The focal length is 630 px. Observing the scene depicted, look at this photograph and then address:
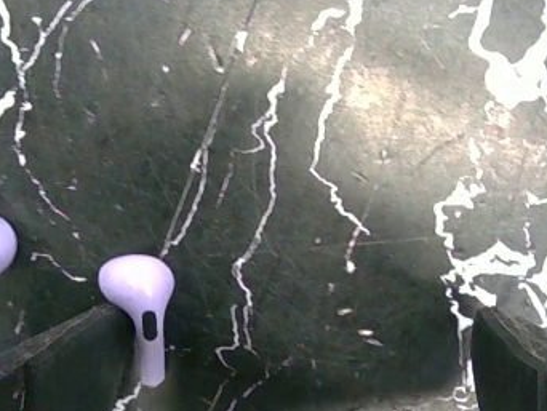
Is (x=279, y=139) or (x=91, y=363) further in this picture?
(x=279, y=139)

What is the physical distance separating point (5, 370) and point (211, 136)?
0.070 m

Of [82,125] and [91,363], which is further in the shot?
[82,125]

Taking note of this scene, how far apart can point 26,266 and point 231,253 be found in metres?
0.048

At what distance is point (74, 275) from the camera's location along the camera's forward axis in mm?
154

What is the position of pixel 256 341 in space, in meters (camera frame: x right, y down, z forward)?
(-0.004, 0.034, 0.157)

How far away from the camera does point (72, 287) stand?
0.507 ft

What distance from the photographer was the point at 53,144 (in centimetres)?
15.0

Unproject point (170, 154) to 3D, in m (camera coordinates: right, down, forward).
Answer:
(-0.024, -0.012, 0.150)

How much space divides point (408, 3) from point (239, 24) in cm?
3.9

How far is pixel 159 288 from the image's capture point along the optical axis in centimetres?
14.4

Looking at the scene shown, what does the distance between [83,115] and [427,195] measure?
0.083m

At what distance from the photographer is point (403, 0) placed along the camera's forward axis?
146mm

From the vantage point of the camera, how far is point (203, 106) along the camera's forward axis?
0.149 m

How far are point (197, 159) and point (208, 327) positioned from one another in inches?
1.62

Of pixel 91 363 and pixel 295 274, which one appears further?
pixel 295 274

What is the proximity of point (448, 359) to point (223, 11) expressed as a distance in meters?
0.101

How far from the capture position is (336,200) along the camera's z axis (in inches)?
5.99

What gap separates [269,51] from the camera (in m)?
0.147

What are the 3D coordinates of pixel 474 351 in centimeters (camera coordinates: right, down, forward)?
(4.7, 3.4, 14.1)

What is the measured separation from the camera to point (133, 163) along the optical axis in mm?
151
